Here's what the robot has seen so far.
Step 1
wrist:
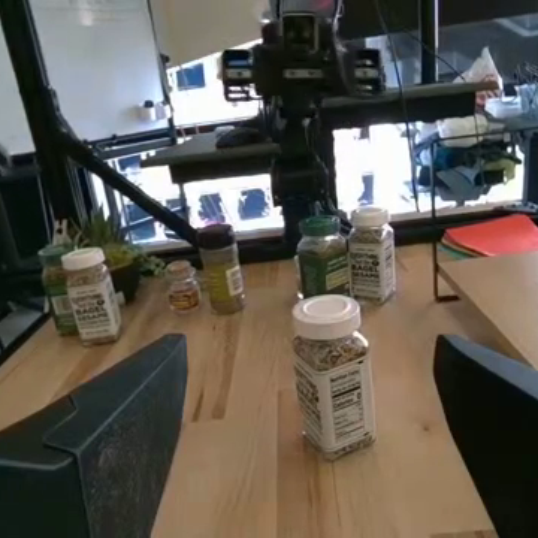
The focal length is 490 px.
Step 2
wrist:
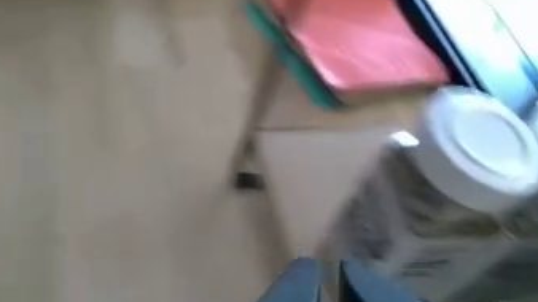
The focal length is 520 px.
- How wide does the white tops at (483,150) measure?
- Approximately 1.8 inches
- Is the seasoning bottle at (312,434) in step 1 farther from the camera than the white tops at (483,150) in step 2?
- Yes
